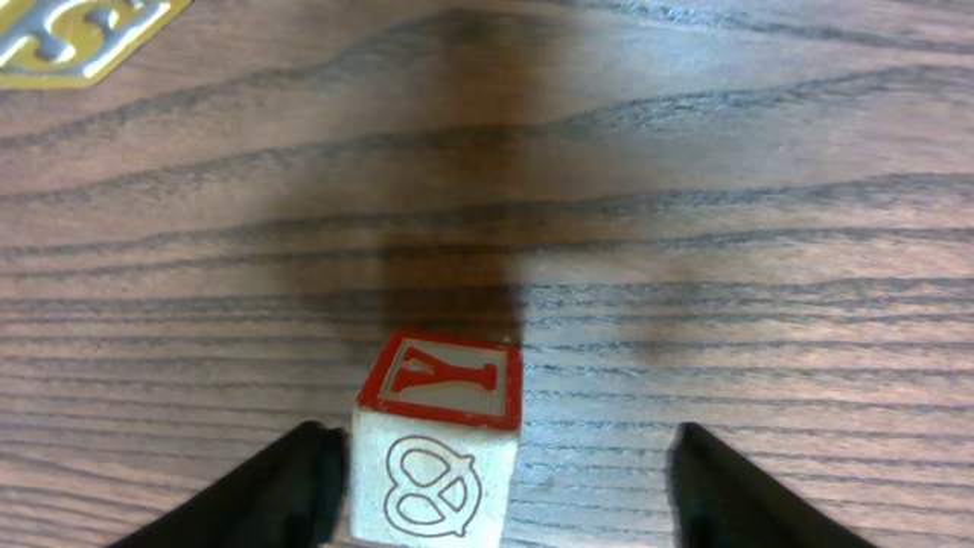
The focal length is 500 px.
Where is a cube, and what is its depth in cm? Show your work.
Position in the image: (437, 411)
Edges: (353, 433), (516, 451)
Span in pixels = sqrt((516 - 353)^2 + (451 - 433)^2) = 164 px
Physical span: about 2.9 cm
Distance = focal length * physical span / span in pixels = 500 * 2.9 / 164 = 8.8 cm
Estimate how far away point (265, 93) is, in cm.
9.7
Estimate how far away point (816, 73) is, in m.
0.088
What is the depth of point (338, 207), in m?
0.104
